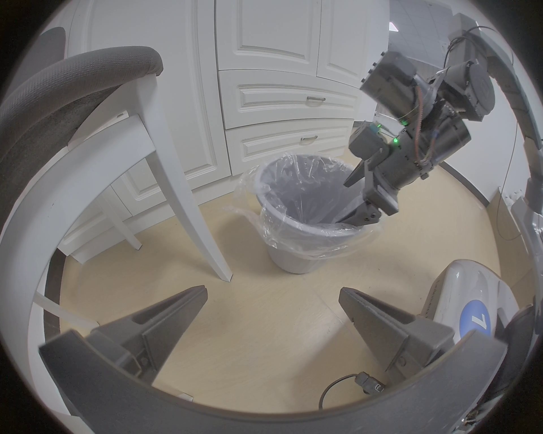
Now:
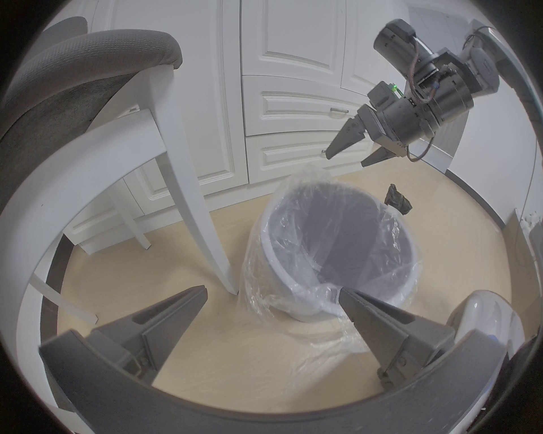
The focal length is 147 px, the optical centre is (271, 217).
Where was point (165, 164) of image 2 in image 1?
[154, 162]
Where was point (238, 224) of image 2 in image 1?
[225, 215]
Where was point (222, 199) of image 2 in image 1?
[208, 192]
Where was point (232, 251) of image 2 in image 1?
[222, 241]
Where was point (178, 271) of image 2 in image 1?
[172, 267]
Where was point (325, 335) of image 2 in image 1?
[317, 311]
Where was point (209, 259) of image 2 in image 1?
[201, 247]
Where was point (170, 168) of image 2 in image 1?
[160, 165]
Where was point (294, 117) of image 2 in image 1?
[272, 108]
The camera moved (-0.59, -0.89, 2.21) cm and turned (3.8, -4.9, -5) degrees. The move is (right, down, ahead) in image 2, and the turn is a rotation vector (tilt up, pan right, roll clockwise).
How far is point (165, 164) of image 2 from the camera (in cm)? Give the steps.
Same point in image 1: (154, 162)
Lens distortion: too large to triangulate
Depth ≈ 10.9 cm
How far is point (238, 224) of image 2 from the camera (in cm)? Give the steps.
Same point in image 1: (225, 215)
Lens distortion: small
With the camera's turn undone = (225, 215) rotated by (-3.8, 4.9, 5) degrees = (238, 221)
Shift in y = 221 - 224 = -3 px, too small to triangulate
Depth ≈ 51.6 cm
